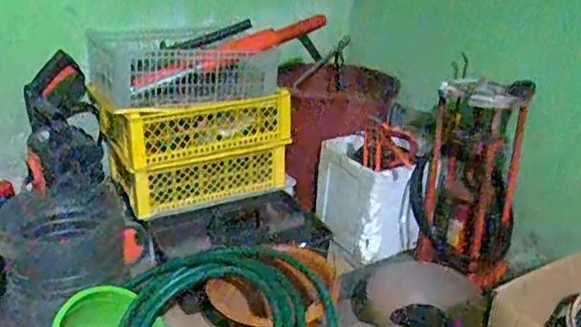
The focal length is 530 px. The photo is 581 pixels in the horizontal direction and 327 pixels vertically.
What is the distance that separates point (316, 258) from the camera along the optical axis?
41.25 inches

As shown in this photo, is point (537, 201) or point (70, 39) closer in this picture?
point (537, 201)

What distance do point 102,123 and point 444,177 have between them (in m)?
0.83

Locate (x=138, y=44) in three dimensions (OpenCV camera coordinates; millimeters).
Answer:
(-360, -281, 1264)

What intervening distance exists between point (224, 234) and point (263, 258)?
29.2 cm

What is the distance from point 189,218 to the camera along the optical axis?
4.219ft

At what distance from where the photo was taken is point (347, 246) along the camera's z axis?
1.35 m

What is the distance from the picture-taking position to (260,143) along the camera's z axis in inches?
51.93

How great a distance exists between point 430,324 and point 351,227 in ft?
1.16

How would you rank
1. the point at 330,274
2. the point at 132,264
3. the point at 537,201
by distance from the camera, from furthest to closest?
the point at 132,264, the point at 330,274, the point at 537,201

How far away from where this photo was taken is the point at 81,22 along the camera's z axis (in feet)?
4.14

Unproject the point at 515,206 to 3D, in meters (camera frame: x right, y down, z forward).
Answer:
(0.421, 0.080, 1.001)

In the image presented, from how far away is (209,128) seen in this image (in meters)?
1.24

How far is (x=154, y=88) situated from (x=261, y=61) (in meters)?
0.26

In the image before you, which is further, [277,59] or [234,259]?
[277,59]

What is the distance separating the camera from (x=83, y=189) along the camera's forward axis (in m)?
1.19

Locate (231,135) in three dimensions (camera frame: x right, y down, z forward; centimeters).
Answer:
(-14.0, -6.7, 127.6)

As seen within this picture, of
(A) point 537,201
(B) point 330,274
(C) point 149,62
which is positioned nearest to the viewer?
(A) point 537,201

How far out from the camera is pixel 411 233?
1.28m

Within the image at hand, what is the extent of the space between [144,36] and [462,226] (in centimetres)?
83.6

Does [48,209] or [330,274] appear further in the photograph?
[48,209]

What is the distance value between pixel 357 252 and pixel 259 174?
1.043 ft

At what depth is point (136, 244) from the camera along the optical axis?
4.166 ft
